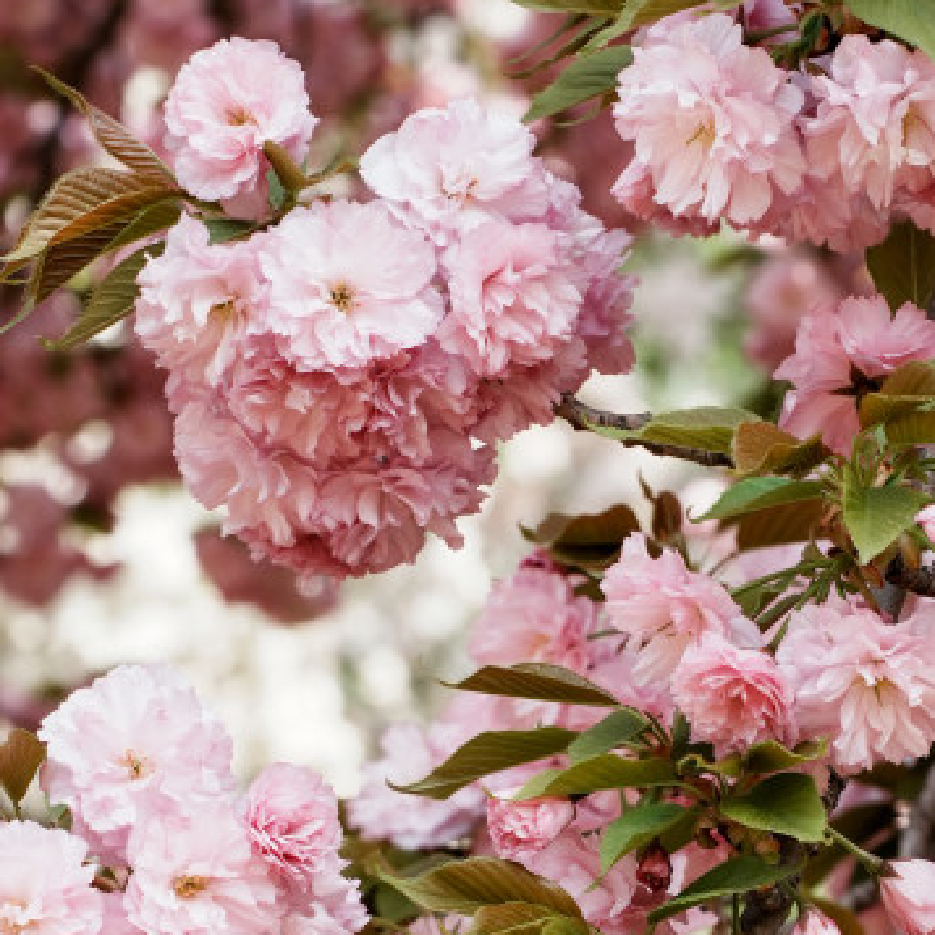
How much distance separates the camera from the surface at (436, 294)? I need it in inches. 37.3
the depth at the surface at (171, 315)? I need it in inches. 36.7
Estimate how far the surface at (436, 294) lies from the dense blossom bunch @ (367, 318) in the physical scene. I need it in inches. 1.0
Report the depth value at the dense blossom bunch @ (367, 318). I need it in inches. 36.6
What's the depth to the pink flower @ (708, 124)? I need it in inches. 37.2
